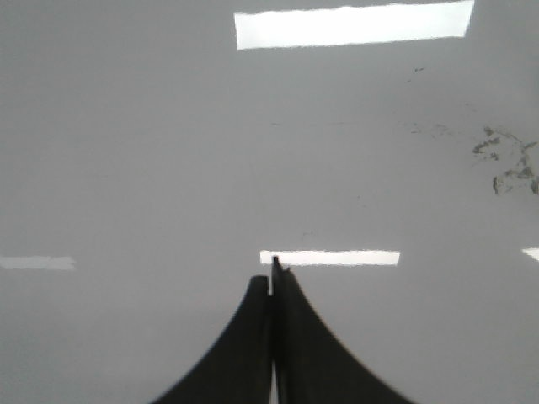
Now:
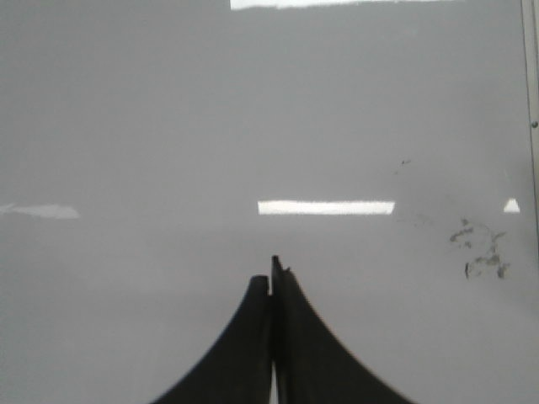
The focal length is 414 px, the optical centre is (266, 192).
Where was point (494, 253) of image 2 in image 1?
[526, 166]
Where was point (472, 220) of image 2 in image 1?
[497, 130]
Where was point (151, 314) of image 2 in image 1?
[128, 239]
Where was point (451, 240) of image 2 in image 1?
[475, 152]
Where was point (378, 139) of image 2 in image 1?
[388, 47]
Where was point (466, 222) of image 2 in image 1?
[490, 132]
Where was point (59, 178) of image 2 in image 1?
[36, 93]
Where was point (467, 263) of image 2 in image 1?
[495, 178]
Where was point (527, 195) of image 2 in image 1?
out of view
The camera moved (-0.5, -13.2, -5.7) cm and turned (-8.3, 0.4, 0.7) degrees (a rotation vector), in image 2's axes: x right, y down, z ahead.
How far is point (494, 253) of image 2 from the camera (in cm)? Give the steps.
Match in image 1: (526, 166)
Lens distortion: small
Corrected for the turn = (526, 166) rotated by (8.3, -0.4, -0.7) degrees = (527, 102)
Parallax in y = 102 - 253 = -151 px
Pixels from centre = 102 - 192 = -90 px
Depth = (focal length * move down - pixels from centre * move ahead) / parallax = (414 * (-13.2) - (-90) * (-5.7)) / (-151) = (-5464.8 - 513) / (-151) = -5977.8 / (-151) = 39.6 cm
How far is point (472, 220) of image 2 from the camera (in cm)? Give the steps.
Match in image 1: (497, 130)
Lens distortion: small
Corrected for the turn = (497, 130) rotated by (8.3, -0.4, -0.7) degrees = (500, 64)
Parallax in y = 64 - 220 = -156 px
Pixels from centre = 64 - 192 = -128 px
Depth = (focal length * move down - pixels from centre * move ahead) / parallax = (414 * (-13.2) - (-128) * (-5.7)) / (-156) = (-5464.8 - 729.6) / (-156) = -6194.4 / (-156) = 39.7 cm
